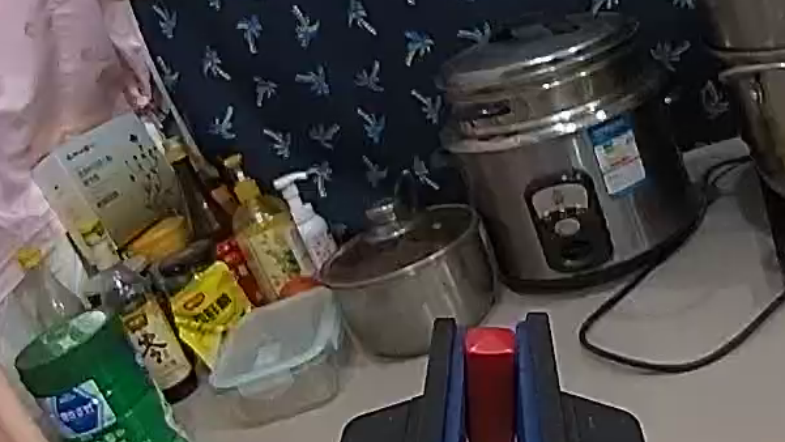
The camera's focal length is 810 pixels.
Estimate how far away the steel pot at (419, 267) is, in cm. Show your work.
Physical span ≈ 17.7 cm
Edge pixels: (342, 311), (481, 231)
Apparent span = sqrt((481 - 342)^2 + (311 - 231)^2) = 160 px
Distance from the camera = focal length * physical span / apparent span = 810 * 17.7 / 160 = 89.6 cm
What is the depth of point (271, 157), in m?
1.245
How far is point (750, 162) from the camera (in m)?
1.034
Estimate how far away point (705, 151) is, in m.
1.119
